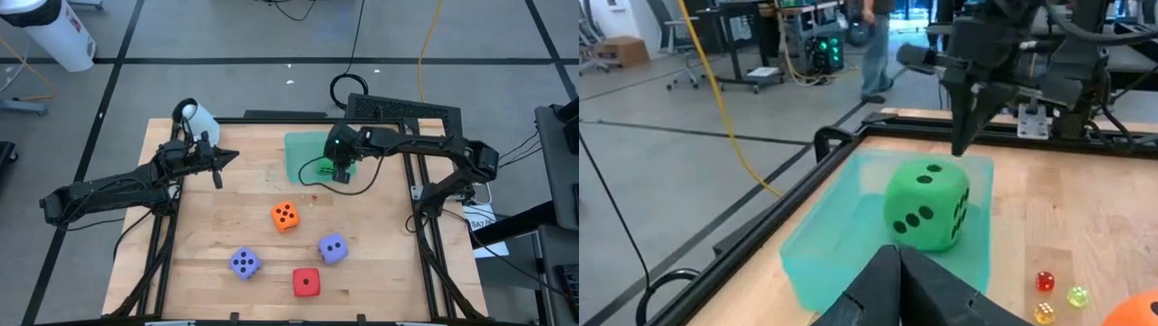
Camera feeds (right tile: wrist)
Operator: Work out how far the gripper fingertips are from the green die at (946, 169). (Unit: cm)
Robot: 32.4 cm
